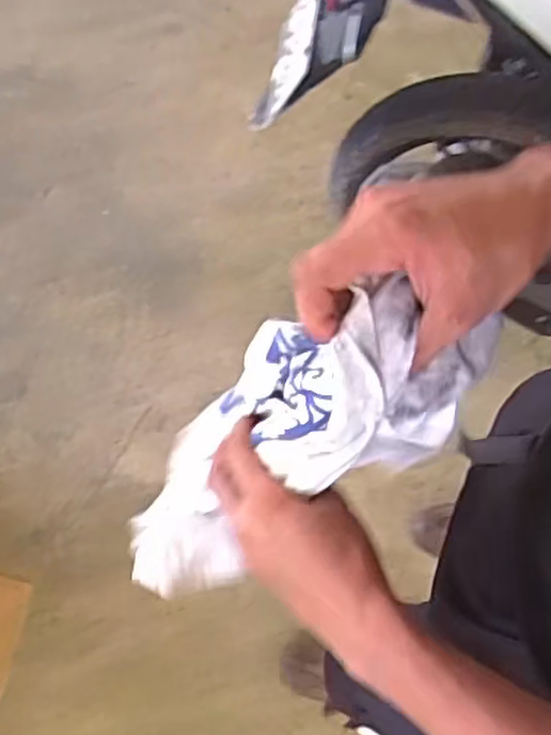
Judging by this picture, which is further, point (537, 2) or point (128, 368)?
point (128, 368)

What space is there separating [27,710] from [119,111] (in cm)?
126.5

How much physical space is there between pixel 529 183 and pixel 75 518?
130.0 centimetres

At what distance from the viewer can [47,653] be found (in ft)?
4.67

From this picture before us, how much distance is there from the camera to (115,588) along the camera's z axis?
1498 mm

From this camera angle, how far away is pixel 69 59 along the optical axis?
1.81 m

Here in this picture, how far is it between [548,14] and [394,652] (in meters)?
0.86

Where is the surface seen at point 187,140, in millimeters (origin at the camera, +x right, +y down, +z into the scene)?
(-196, -505, 1811)

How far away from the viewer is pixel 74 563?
149.7cm

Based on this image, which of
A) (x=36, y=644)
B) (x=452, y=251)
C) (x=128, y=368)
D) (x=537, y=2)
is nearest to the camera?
(x=452, y=251)

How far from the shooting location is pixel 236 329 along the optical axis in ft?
5.35

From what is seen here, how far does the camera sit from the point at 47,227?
1690 mm

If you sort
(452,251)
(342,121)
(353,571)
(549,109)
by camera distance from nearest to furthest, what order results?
(452,251)
(353,571)
(549,109)
(342,121)

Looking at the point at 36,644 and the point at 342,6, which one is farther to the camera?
the point at 36,644

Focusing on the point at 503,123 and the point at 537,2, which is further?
the point at 503,123

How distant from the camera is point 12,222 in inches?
66.10

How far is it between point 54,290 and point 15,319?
102mm

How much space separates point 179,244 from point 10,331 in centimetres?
40.1

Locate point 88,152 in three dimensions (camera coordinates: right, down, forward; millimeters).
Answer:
(-412, -470, 1784)

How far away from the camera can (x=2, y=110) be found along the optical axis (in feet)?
5.73

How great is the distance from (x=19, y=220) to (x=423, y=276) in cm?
145.0

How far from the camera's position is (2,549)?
153.1 centimetres

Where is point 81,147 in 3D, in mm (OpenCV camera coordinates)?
(-425, -479, 1782)
